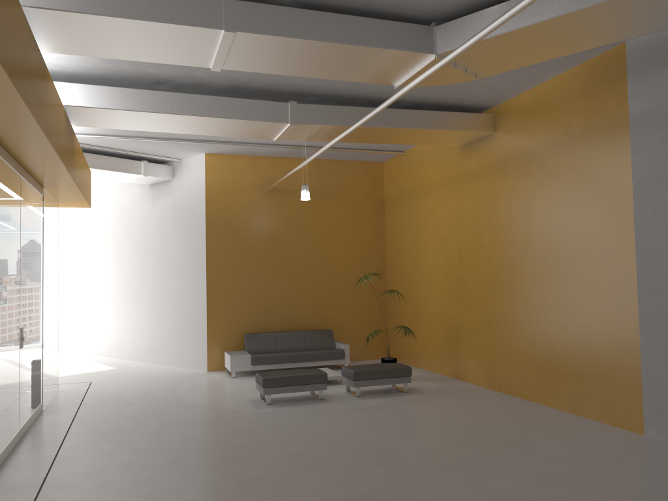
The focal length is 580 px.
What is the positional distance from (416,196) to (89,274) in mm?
9035

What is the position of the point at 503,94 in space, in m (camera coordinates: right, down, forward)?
(2.50, -2.31, 8.54)

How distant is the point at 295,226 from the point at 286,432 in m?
6.23

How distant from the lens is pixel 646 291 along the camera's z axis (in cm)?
650

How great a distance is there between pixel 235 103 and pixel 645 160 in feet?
16.8

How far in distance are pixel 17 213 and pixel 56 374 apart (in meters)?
4.12

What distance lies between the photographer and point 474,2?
567cm

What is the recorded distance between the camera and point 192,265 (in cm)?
1223

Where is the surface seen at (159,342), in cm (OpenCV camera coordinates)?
(-392, 207, 1298)

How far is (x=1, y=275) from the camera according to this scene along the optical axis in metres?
6.03

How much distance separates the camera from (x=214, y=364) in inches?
467

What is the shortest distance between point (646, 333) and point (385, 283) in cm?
708

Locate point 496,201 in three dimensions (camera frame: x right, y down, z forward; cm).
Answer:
(256, -77, 914)

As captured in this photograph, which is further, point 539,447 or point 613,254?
point 613,254

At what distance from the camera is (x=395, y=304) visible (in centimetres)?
1273

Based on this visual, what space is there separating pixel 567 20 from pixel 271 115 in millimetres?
4083

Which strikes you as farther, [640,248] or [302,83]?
[302,83]

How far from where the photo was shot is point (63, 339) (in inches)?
637

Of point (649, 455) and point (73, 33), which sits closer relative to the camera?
point (73, 33)

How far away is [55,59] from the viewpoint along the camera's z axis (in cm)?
684

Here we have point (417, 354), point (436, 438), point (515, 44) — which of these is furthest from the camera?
point (417, 354)

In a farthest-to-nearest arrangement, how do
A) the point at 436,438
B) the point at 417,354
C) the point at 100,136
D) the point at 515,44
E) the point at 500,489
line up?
the point at 417,354 → the point at 100,136 → the point at 436,438 → the point at 515,44 → the point at 500,489

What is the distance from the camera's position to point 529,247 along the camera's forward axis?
8.37m
